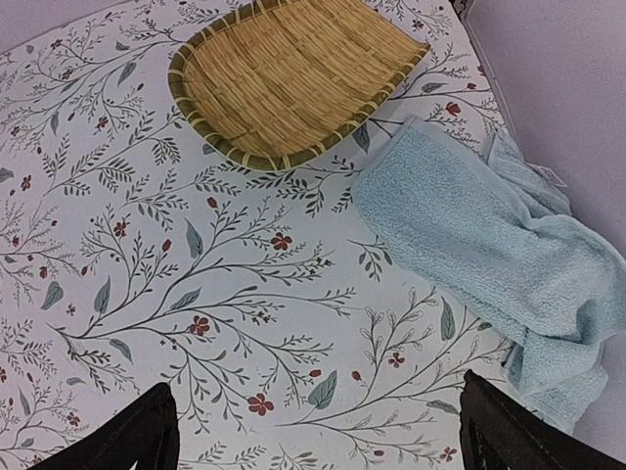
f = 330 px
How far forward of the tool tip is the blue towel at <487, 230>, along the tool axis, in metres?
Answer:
0.153 metres
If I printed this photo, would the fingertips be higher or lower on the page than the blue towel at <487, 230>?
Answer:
lower
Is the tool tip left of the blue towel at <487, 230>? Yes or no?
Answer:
yes
